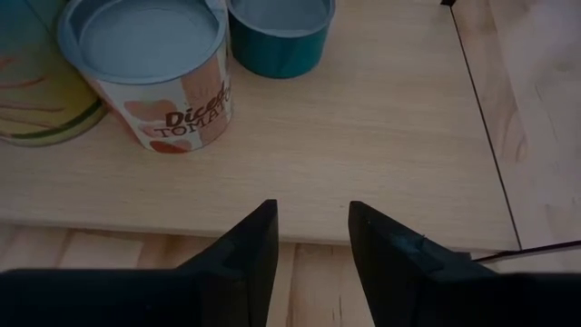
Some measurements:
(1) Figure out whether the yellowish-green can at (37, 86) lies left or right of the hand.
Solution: My answer: left.
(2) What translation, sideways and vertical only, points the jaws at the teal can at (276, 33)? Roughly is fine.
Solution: The move is 19 millimetres to the left and 69 millimetres up.
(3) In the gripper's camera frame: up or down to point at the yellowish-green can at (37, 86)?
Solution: In the picture, up.
